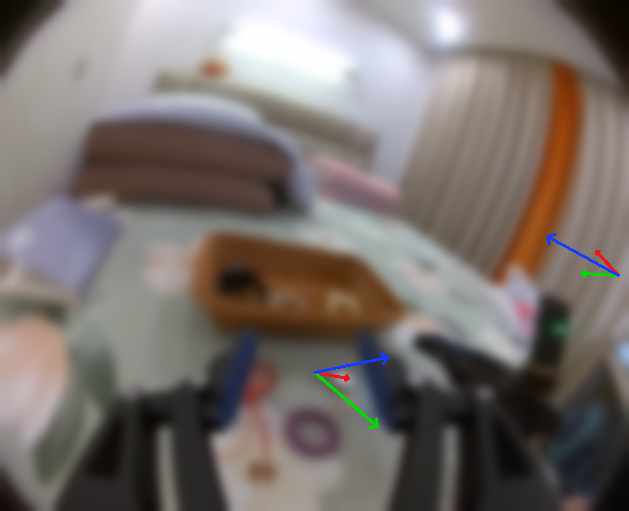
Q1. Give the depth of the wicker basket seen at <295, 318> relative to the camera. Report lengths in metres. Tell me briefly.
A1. About 0.25 meters.

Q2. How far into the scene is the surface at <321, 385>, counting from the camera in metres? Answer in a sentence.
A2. It's about 0.25 meters away.

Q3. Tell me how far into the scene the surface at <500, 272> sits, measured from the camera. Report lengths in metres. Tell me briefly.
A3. Roughly 1.37 meters.

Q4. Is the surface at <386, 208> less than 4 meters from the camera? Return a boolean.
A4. True

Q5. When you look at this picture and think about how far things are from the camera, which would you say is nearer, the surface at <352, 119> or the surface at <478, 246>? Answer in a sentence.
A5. The surface at <478, 246> is nearer the lens.

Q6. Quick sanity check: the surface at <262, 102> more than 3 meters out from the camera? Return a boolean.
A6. False

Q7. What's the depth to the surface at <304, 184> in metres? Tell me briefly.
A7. Maybe 0.79 meters.

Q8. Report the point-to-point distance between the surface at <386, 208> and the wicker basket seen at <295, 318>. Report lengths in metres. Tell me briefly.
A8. Best guess: 1.48 meters.

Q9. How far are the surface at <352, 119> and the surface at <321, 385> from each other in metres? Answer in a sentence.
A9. That's roughly 2.21 meters.

